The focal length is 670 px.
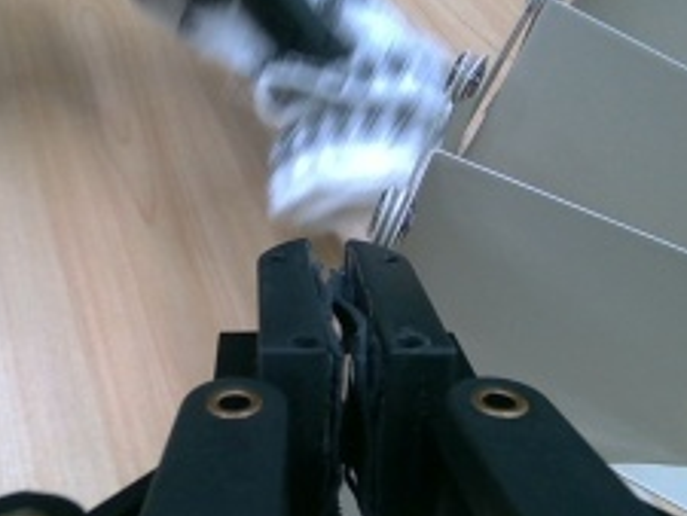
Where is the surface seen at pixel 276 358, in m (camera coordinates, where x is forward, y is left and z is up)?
(0.075, 0.008, -0.011)

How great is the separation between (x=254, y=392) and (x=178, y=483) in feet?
0.050

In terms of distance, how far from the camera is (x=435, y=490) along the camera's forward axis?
0.079 m

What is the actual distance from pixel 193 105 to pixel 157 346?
13.4cm

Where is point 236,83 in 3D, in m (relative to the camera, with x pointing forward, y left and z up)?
(0.345, 0.057, 0.092)

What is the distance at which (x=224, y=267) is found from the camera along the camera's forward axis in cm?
28.5

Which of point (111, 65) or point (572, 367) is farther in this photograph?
point (111, 65)

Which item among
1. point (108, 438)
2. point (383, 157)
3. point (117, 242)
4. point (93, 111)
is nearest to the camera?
point (383, 157)

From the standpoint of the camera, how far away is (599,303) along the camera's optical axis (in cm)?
17.1

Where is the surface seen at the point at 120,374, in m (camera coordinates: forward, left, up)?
(0.251, 0.087, -0.045)

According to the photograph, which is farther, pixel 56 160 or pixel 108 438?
pixel 56 160

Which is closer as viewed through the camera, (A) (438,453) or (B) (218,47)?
(A) (438,453)

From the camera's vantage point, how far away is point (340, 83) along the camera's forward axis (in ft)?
0.737

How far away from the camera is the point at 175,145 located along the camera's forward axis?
315 millimetres

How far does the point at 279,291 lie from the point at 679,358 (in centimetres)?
13.1

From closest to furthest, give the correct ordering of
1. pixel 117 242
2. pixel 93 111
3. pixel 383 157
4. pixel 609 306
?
pixel 609 306, pixel 383 157, pixel 117 242, pixel 93 111

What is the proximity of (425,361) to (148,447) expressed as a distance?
190mm

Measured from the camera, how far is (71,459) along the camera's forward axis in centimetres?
23.1

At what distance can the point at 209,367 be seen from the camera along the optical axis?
25.9 centimetres

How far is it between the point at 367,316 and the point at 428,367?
1.4 cm

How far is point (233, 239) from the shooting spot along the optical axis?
293 millimetres

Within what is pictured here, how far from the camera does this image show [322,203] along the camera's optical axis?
217mm

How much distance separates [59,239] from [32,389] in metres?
0.068
